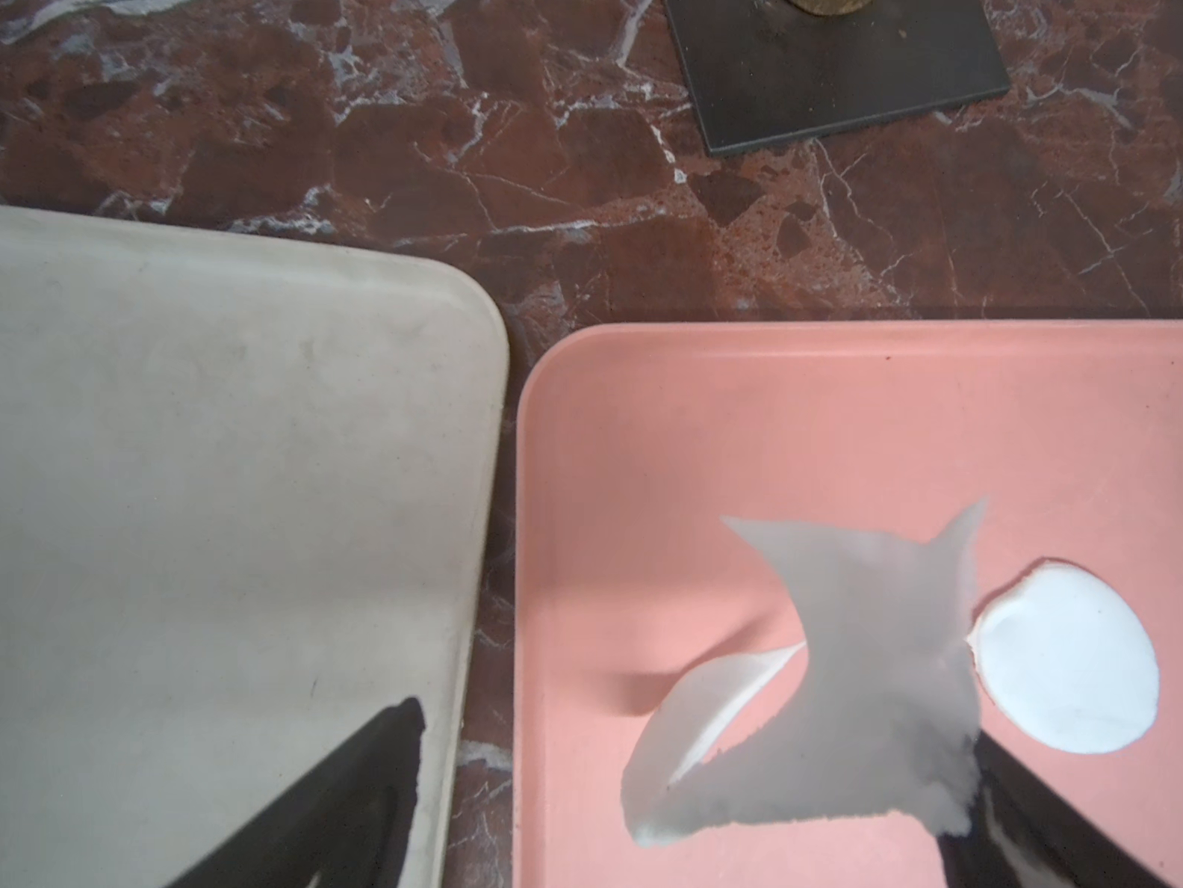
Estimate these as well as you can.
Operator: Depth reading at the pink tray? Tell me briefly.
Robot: Roughly 20.5 cm.
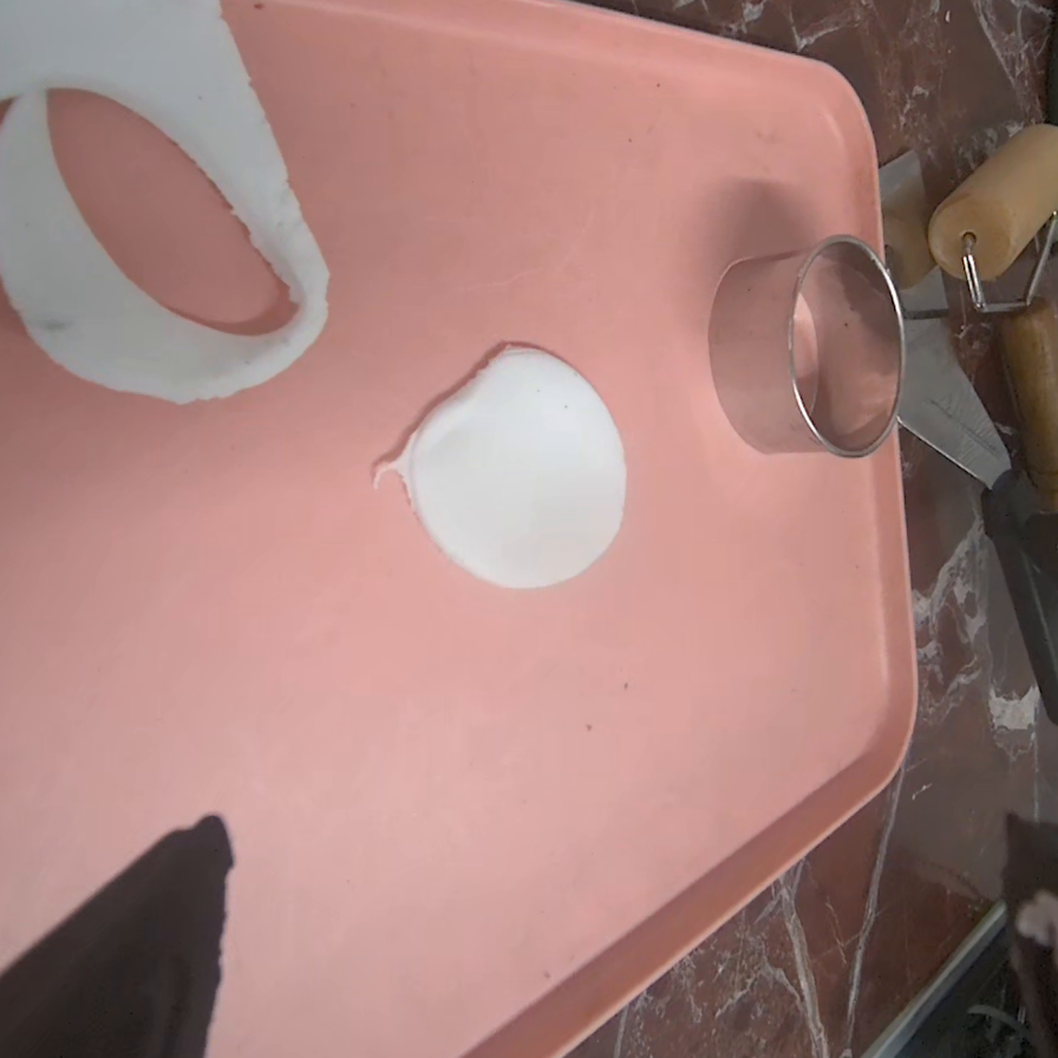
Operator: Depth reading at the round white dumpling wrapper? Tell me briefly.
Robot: Roughly 21.6 cm.
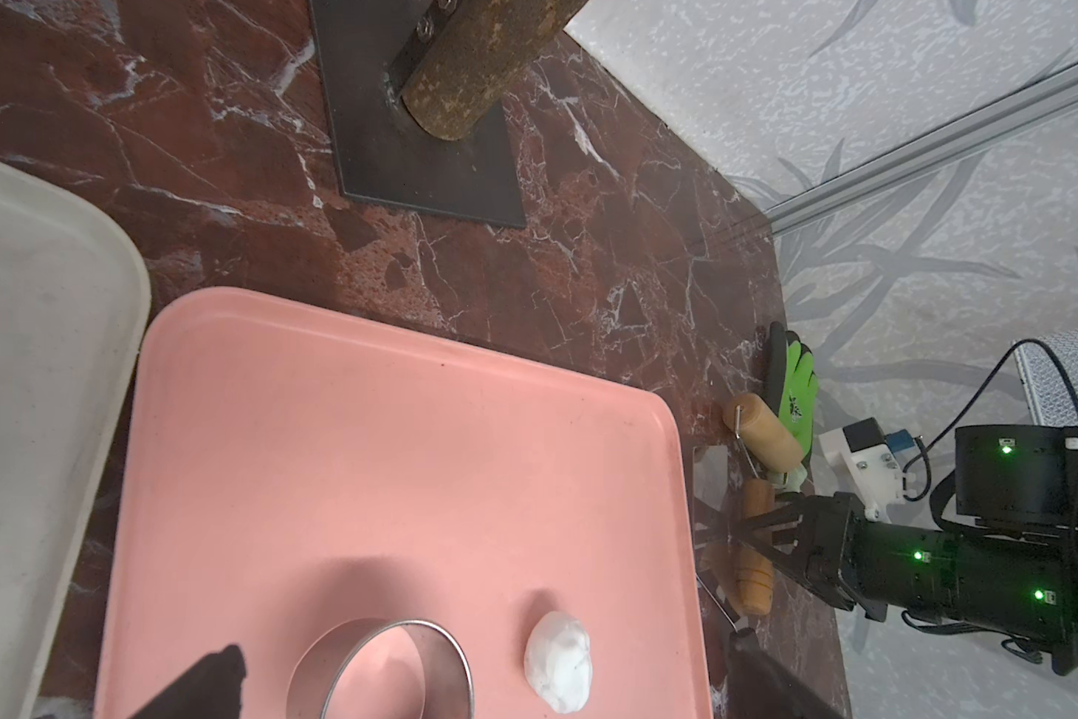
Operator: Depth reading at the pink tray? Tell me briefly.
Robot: Roughly 24.2 cm.
